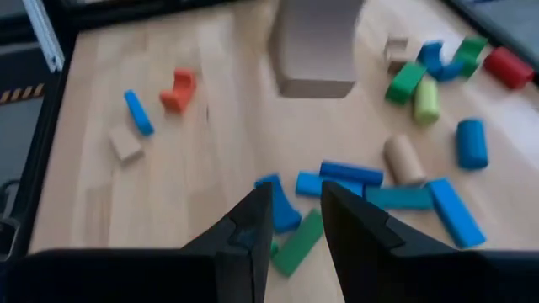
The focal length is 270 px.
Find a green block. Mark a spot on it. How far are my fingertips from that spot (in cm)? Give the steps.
Where the fingertips would meet: pixel (294, 196), depth ≈ 10.9 cm
Green block: pixel (292, 252), depth ≈ 28.5 cm
Forward = object depth − fingertip depth = 28.5 − 10.9 = 17.6 cm
Right of the fingertips ≈ 1.5 cm
Down from the fingertips ≈ 8.9 cm
Distance = √(forward² + right² + down²) = √(17.6² + 1.5² + 8.9²) = 19.8 cm
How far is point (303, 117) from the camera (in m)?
0.40
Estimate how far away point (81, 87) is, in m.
0.46
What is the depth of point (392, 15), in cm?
51.9
